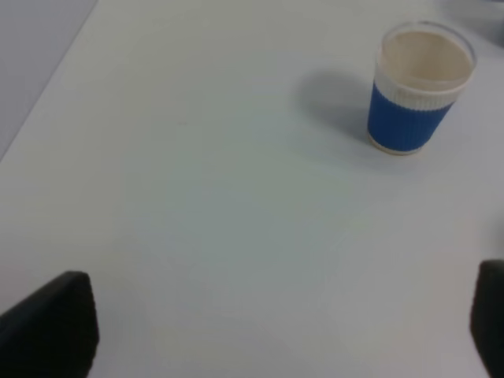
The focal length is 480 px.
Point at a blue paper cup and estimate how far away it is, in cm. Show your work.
Position in the image: (417, 94)
Endpoints: (403, 154), (436, 23)
Size in the image = sqrt((436 - 403)^2 + (154 - 23)^2) = 135 px
Physical size ≈ 10.7 cm
Depth = focal length * physical size / size in the image = 480 * 10.7 / 135 = 38.0 cm
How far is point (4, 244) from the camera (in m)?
0.368
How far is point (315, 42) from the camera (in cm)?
50.6
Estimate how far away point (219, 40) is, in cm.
51.1
